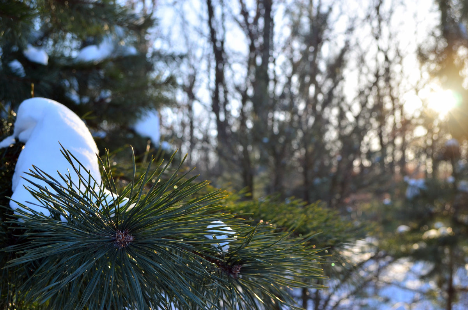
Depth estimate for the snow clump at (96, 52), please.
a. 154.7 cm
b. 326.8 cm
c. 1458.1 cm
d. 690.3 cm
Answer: a
